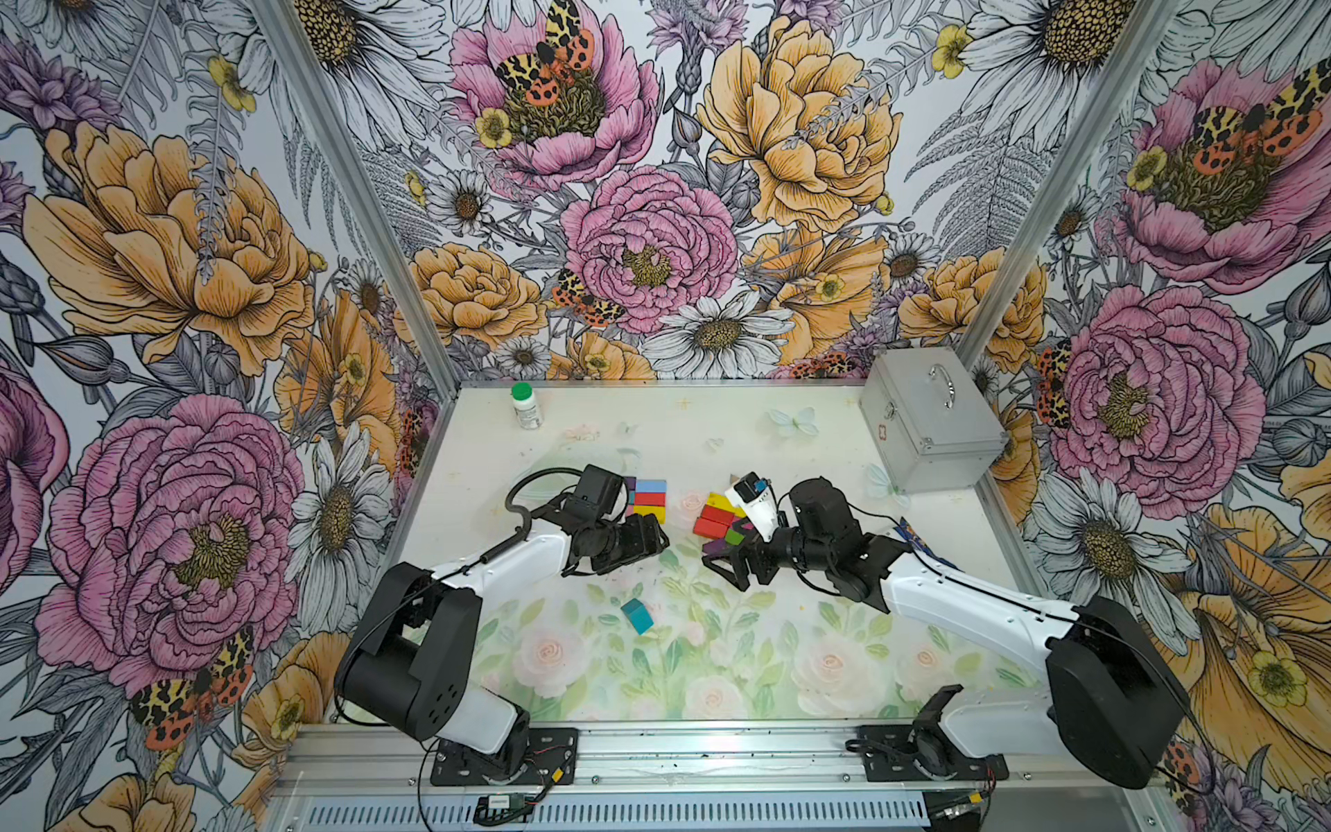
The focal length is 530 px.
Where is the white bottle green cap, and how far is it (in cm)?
(528, 414), 110.8 cm
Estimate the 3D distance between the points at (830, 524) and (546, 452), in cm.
66.3
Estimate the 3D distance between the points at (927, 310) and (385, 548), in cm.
120.8
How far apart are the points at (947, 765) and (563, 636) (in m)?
0.575
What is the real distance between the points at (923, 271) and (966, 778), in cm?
87.1
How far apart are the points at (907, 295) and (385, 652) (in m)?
1.084
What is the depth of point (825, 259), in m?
1.036
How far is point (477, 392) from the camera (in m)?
1.276
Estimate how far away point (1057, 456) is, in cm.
93.8
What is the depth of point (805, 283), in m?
1.078
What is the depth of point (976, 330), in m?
1.144
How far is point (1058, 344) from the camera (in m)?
0.936
